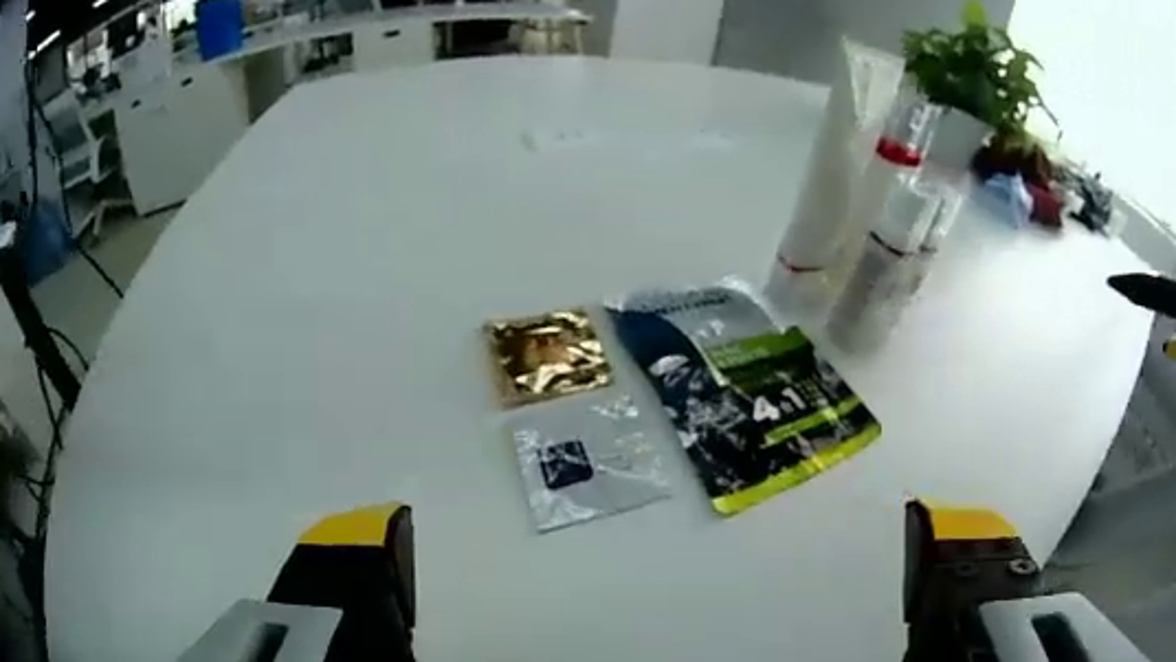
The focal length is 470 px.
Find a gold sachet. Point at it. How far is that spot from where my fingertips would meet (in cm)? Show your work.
Where the fingertips would meet: pixel (637, 490), depth: about 12.4 cm
Gold sachet: pixel (550, 352), depth: about 25.5 cm
Forward = object depth - fingertip depth = 25.5 - 12.4 = 13.1 cm
Right of the fingertips: about -5.1 cm
Down from the fingertips: about -2.7 cm
Straight-line distance = sqrt(forward^2 + right^2 + down^2) = sqrt(13.1^2 + (-5.1)^2 + (-2.7)^2) = 14.3 cm
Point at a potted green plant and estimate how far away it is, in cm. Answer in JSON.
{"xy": [974, 73], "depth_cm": 66.1}
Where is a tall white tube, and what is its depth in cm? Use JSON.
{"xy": [836, 161], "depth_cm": 25.2}
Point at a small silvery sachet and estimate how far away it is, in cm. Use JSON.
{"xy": [583, 462], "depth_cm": 20.5}
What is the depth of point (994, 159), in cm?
77.8
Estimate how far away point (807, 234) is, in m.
0.287
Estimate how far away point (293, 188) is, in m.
0.361
